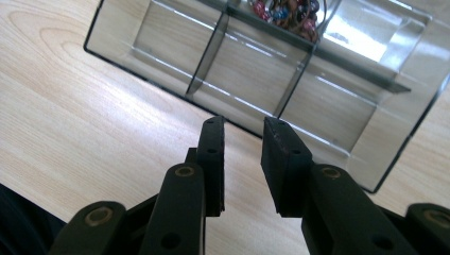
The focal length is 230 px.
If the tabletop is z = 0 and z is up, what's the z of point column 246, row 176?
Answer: About 0.0 centimeters
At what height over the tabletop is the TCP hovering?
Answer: About 6.1 centimeters
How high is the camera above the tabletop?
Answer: About 17.2 centimeters
